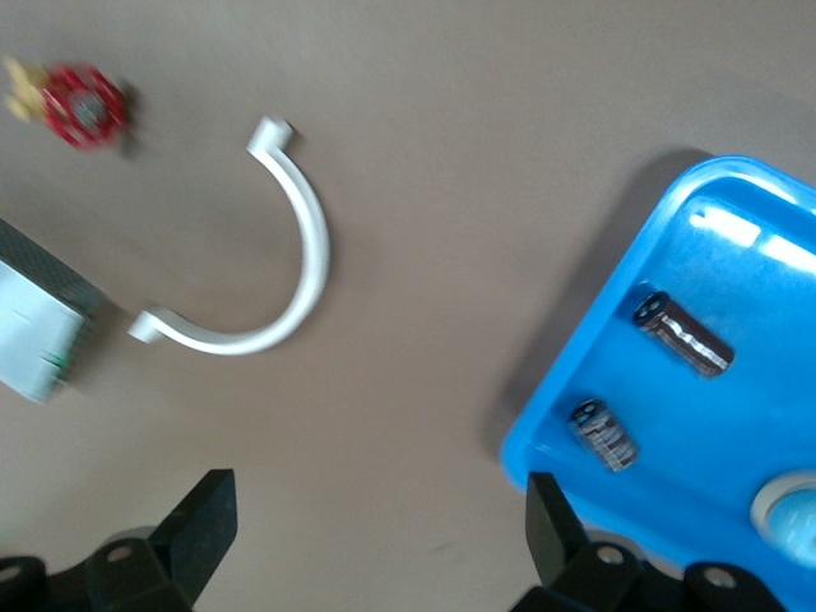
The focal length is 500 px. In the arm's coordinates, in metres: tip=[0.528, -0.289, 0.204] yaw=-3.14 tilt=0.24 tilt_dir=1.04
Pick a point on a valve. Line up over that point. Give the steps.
Valve: at (84, 105)
Where the gripper would land: (432, 313)
Offset right in the picture ~ -0.220 m
Offset up in the picture ~ 0.146 m
Picture right, in the arm's axes = (cos(yaw), sin(yaw)) = (cos(-3.14), sin(-3.14)) = (-1.000, -0.002)
Picture up, in the arm's axes = (-sin(yaw), cos(yaw)) = (0.002, -1.000)
Move = offset right * picture right + offset up * picture up = -0.220 * (-1.000, -0.002) + 0.146 * (0.002, -1.000) = (0.220, -0.146) m
New position = tip + move = (0.528, -0.289) + (0.220, -0.146) = (0.748, -0.435) m
Length of the move = sqrt(0.220**2 + (-0.146)**2) = 0.264 m
Lined up before moving (within 0.02 m)? 0.264 >= 0.02, so no
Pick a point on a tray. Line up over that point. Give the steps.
Tray: at (714, 211)
Where the gripper would land: (432, 313)
Offset right in the picture ~ 0.183 m
Offset up in the picture ~ 0.074 m
Picture right, in the arm's axes = (cos(yaw), sin(yaw)) = (cos(-3.14), sin(-3.14)) = (-1.000, -0.002)
Picture up, in the arm's axes = (-sin(yaw), cos(yaw)) = (0.002, -1.000)
Move = offset right * picture right + offset up * picture up = 0.183 * (-1.000, -0.002) + 0.074 * (0.002, -1.000) = (-0.183, -0.074) m
New position = tip + move = (0.528, -0.289) + (-0.183, -0.074) = (0.345, -0.363) m
Length of the move = sqrt((-0.183)**2 + (-0.074)**2) = 0.197 m
Lined up before moving (within 0.02 m)? 0.197 >= 0.02, so no
